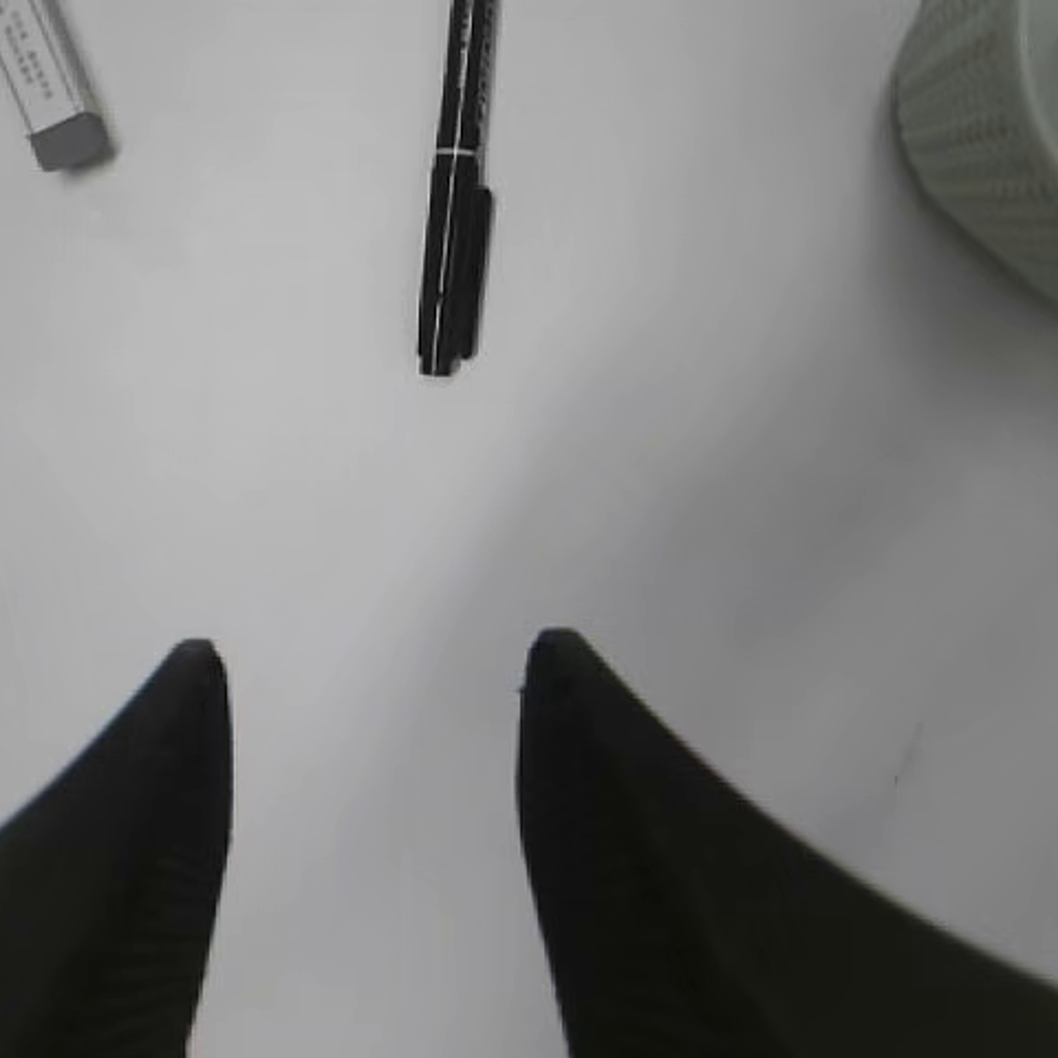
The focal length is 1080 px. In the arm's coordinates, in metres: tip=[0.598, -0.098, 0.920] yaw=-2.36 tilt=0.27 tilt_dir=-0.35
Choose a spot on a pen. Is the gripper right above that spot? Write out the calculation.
Pen: at (455, 210)
Going straight down, the gripper lands at: (434, 494)
Error right in the picture ≈ 0.005 m
Error up in the picture ≈ 0.064 m
Picture right, in the arm's axes = (cos(yaw), sin(yaw)) = (cos(-2.36), sin(-2.36)) = (-0.710, -0.704)
Picture up, in the arm's axes = (-sin(yaw), cos(yaw)) = (0.704, -0.710)
Move = error right · picture right + error up · picture up = 0.005 · (-0.710, -0.704) + 0.064 · (0.704, -0.710) = (0.042, -0.049) m
Goal = tip + move = (0.598, -0.098) + (0.042, -0.049) = (0.640, -0.147) m
Length of the move = √(0.042² + (-0.049)²) = 0.065 m
Lined up (within 0.02 m)? 0.065 ≥ 0.02, so no
